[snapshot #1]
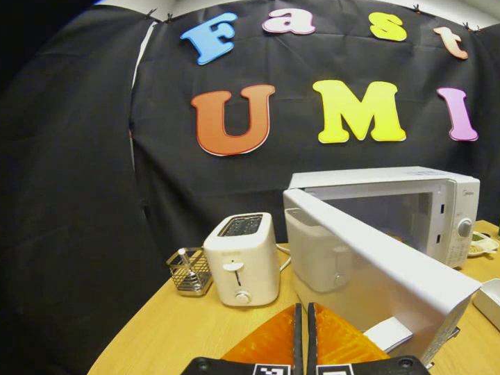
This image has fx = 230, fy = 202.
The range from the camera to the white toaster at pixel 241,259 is 14.3 inches.
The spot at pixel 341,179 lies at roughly 15.0 inches from the camera.
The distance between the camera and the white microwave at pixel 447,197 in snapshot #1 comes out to 12.3 inches.
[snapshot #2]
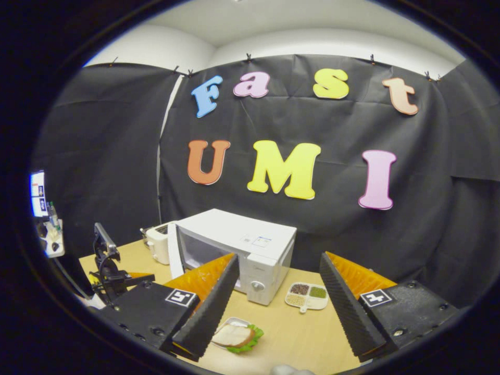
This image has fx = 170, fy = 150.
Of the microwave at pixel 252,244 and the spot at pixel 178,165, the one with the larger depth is the spot at pixel 178,165.
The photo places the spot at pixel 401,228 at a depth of 20.8 inches.
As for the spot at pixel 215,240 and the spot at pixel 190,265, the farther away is the spot at pixel 190,265.
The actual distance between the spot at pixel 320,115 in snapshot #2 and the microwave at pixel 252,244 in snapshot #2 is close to 29.3 inches.
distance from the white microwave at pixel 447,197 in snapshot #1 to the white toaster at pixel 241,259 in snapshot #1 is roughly 16.8 inches
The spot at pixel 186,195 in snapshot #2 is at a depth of 44.9 inches.
